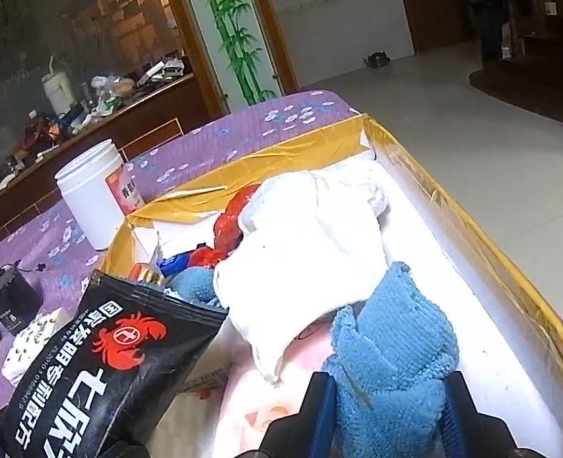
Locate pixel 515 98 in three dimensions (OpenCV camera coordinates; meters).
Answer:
(1.522, -0.943, 2.336)

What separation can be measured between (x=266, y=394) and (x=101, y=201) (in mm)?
361

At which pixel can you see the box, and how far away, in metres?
[497, 260], 0.135 metres

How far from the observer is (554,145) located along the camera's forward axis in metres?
1.718

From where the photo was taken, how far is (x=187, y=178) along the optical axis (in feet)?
1.808

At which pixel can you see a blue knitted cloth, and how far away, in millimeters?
(398, 354), 105 millimeters

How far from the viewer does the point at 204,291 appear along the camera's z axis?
0.213 m

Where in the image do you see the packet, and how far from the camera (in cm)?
(107, 374), 12.2 cm

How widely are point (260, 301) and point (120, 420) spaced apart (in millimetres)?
73

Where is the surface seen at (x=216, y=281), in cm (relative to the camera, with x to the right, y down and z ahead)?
(-3.0, 2.3, 18.2)

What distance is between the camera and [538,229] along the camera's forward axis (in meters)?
1.270

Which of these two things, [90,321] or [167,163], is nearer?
[90,321]

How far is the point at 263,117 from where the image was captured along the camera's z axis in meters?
0.674

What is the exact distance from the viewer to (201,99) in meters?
1.263

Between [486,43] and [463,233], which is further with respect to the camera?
[486,43]

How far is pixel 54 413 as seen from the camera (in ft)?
0.374

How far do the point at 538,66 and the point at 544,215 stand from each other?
153.4 cm

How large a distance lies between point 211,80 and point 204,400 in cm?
123.2

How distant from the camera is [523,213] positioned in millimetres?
1380

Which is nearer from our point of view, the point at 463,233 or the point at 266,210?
the point at 463,233

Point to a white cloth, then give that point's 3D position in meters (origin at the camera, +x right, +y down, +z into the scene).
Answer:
(305, 235), at (0.011, 0.003, 0.176)
